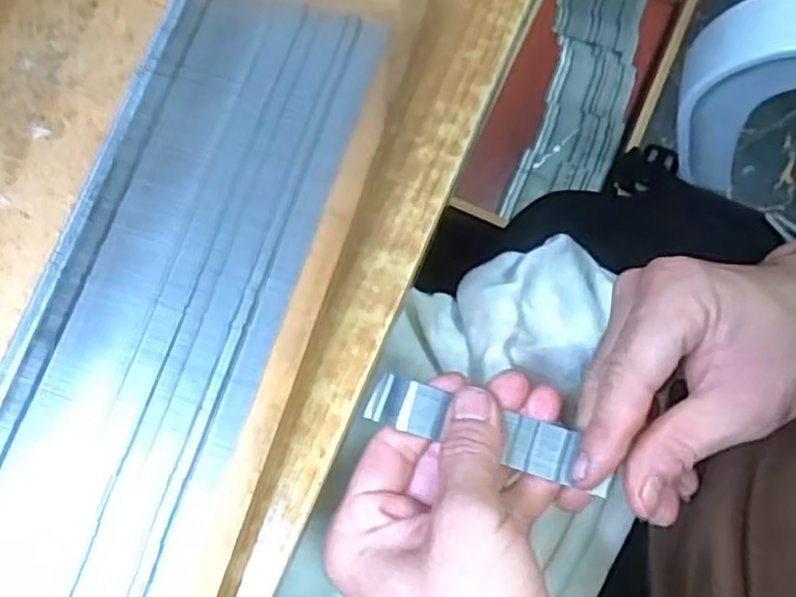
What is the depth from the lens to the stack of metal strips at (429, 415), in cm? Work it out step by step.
Edges: (371, 393), (575, 460)
True size across the line of sight ≈ 9.0 cm
Apparent size = √((575 - 371)² + (460 - 393)²) = 215 px
Focal length ≈ 690 px
Distance = focal length · true size / apparent size = 690 · 9.0 / 215 = 28.9 cm
